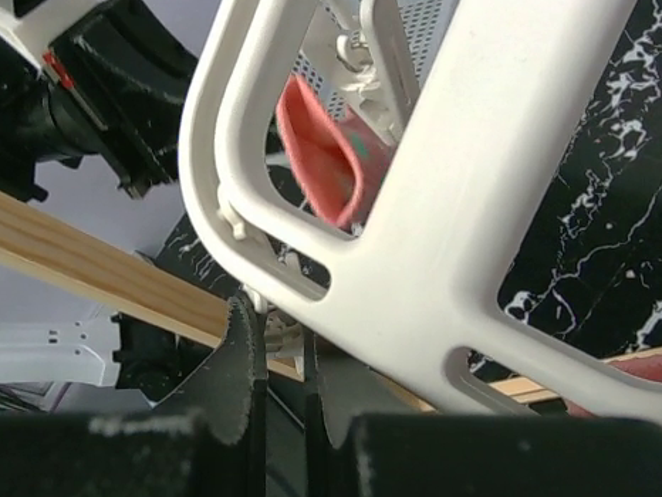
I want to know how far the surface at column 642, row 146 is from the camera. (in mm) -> 518 millimeters
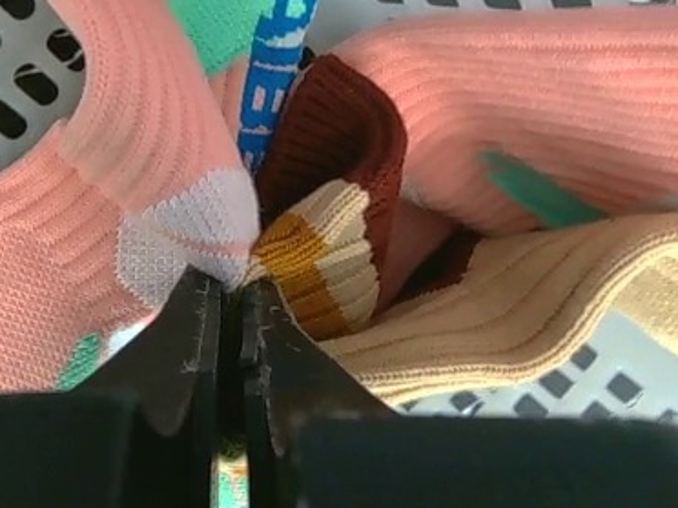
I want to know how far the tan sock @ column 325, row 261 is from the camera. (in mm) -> 141 millimeters
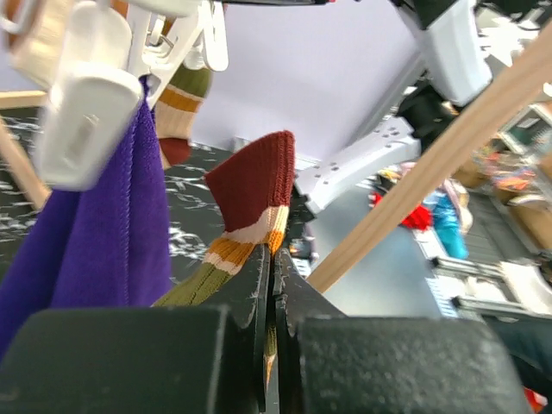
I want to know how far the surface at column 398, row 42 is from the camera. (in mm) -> 714 millimeters
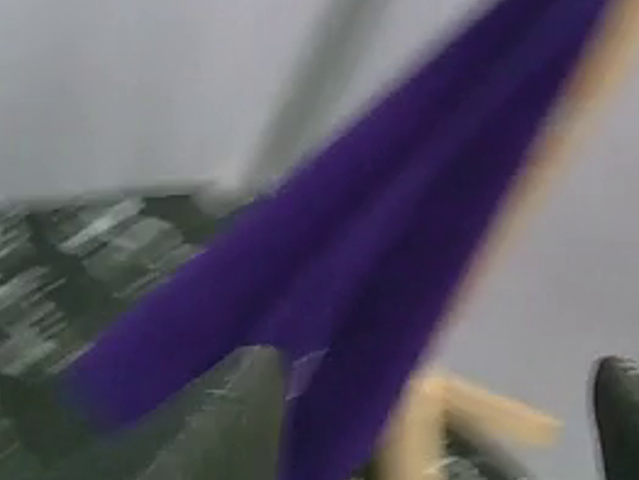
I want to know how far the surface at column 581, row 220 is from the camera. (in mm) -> 744 millimeters
